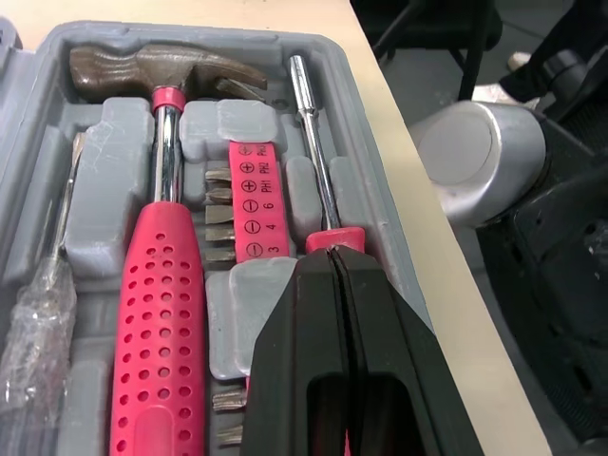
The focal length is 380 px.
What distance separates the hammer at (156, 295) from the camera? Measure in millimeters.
About 99 millimetres.

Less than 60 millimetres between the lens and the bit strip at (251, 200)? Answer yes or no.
No.

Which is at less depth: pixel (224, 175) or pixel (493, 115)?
Pixel (224, 175).

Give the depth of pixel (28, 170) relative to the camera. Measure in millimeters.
About 115 millimetres.

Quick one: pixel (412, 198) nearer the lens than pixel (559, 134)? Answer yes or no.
Yes.

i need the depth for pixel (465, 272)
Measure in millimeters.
About 132 millimetres.

